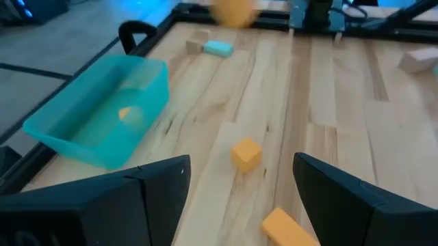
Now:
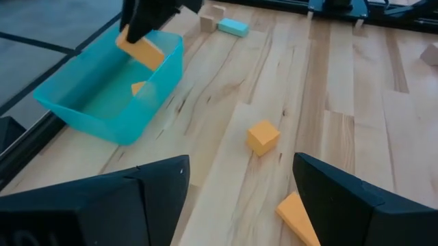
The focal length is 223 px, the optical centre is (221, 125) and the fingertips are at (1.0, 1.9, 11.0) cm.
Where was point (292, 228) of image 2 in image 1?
[278, 244]
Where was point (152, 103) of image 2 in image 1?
[138, 127]
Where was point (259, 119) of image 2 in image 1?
[242, 136]
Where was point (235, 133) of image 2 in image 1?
[221, 151]
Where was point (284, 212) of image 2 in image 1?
[268, 229]
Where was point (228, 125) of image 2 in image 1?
[214, 144]
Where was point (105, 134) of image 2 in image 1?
[93, 160]
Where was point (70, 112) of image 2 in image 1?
[59, 142]
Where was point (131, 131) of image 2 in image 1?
[118, 156]
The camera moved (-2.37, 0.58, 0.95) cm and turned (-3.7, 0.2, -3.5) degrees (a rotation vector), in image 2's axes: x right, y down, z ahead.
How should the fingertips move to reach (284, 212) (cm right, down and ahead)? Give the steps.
Same point in image 1: (268, 229)
Lens distortion: small
Corrected for the turn = (268, 229) rotated by (3.7, -0.2, 3.5) degrees = (260, 214)
Shift in x = 260 − 284 = -24 px
Pixels from centre = 260 − 221 = 39 px
Depth = (focal length × move right − pixels from centre × move ahead) / shift = (223 × (-2.37) − 39 × 0.95) / (-24) = (-528.51 − 37.05) / (-24) = -565.56 / (-24) = 23.6 cm
Right of the camera = (x − centre x) × depth / focal length = (284 − 221) × 23.6 / 223 = 6.7 cm
Down from the camera = (y − centre y) × depth / focal length = (212 − 125) × 23.6 / 223 = 9.2 cm
Offset = (right, down, depth) − fingertips = (6.7, 9.2, 23.6) − (1.0, 1.9, 11.0) = (5.7, 7.3, 12.6) cm
Would the fingertips close on that exact spot? no
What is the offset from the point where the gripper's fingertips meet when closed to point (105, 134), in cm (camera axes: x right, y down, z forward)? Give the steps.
Same point in image 1: (93, 160)
Lens distortion: small
Corrected for the turn = (93, 160) rotated by (3.7, -0.2, 3.5) degrees = (91, 138)
Shift in x = 91 − 105 = -14 px
Pixels from centre = 91 − 221 = -130 px
Depth = (focal length × move right − pixels from centre × move ahead) / shift = (223 × (-2.37) − (-130) × 0.95) / (-14) = (-528.51 − (-123.5)) / (-14) = -405.01 / (-14) = 28.9 cm
Right of the camera ≈ -15.2 cm
Down from the camera ≈ 1.2 cm
Offset = (right, down, depth) − fingertips = (-15.2, 1.2, 28.9) − (1.0, 1.9, 11.0) = (-16.2, -0.7, 17.9) cm
Would the fingertips close on that exact spot? no
